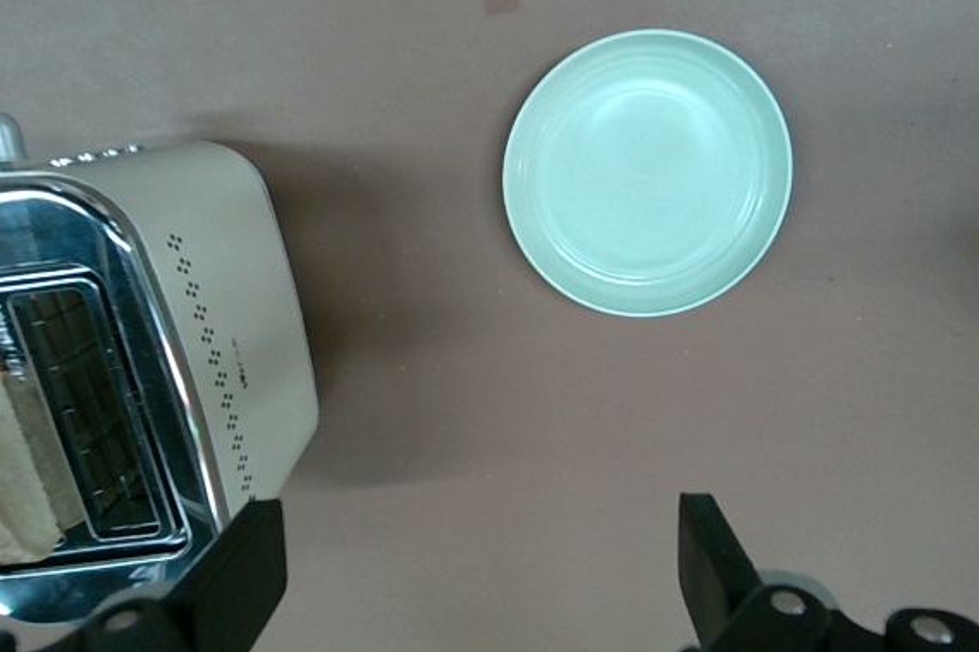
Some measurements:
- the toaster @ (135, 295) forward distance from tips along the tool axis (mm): 153
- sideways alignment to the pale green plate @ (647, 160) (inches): right 3.7
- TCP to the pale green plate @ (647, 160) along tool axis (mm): 319
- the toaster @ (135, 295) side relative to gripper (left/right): left
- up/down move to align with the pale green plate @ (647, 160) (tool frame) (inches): up 4.1
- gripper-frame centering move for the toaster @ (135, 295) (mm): left 177, up 32
